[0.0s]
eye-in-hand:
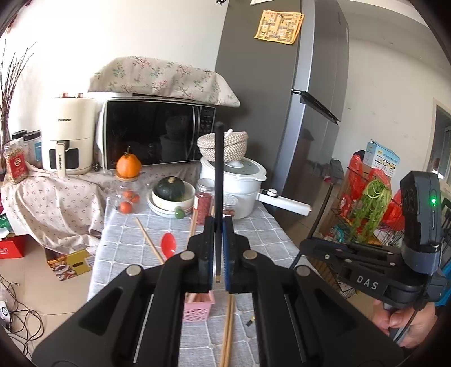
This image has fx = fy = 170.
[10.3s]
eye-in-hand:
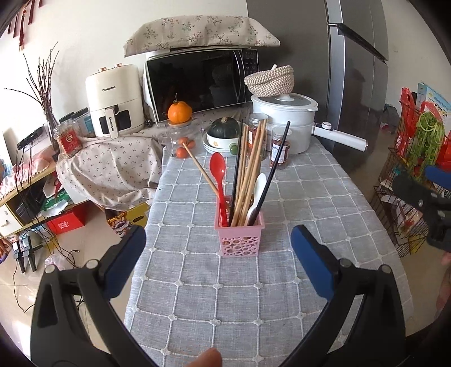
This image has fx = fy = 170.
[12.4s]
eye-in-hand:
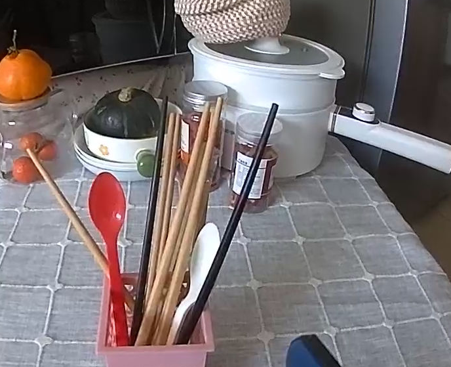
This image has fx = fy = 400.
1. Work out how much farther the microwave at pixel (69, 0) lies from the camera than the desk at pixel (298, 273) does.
approximately 10.6 cm
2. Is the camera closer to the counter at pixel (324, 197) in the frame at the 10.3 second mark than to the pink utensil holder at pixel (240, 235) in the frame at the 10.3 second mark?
no
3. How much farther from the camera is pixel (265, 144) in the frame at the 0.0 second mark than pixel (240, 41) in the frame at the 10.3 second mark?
24.9 cm
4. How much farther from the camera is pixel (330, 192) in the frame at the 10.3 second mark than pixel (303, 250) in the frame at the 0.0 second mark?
24.3 cm
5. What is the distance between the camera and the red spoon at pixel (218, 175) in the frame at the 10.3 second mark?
approximately 28.9 cm
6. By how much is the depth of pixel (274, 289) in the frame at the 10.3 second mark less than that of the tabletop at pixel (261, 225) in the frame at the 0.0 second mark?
35.5 cm
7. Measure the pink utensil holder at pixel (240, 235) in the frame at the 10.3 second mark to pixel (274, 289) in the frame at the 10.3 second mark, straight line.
approximately 12.0 cm
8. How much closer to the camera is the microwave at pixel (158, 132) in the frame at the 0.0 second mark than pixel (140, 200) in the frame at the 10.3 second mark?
10.3 cm
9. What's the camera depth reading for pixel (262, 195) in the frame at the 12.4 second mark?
approximately 52.5 cm
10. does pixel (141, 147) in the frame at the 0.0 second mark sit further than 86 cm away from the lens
no
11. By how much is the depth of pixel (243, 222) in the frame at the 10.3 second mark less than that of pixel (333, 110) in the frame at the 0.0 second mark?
56.1 cm
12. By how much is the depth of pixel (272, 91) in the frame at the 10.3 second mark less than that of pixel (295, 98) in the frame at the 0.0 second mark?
12.9 cm
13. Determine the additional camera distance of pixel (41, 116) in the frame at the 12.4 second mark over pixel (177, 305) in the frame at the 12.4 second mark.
approximately 24.3 cm
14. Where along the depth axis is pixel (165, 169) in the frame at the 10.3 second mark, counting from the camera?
approximately 57.9 cm
